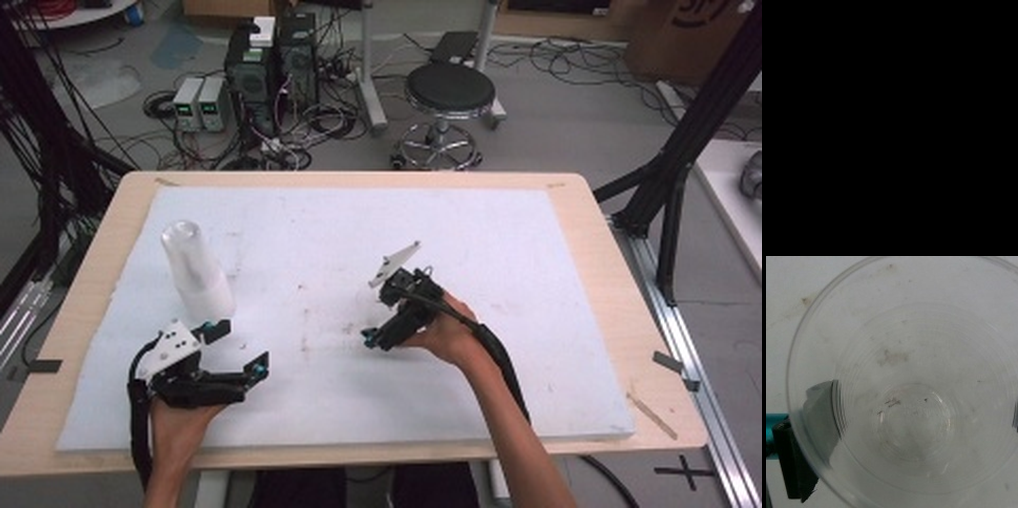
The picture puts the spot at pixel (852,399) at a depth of 0.146 metres.
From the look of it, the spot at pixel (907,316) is 0.163 metres from the camera.
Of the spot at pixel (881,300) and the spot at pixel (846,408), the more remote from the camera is the spot at pixel (881,300).
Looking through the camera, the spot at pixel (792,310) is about 0.166 metres away.
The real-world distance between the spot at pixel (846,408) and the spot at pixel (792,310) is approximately 0.083 metres.
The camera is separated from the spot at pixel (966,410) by 0.143 metres.
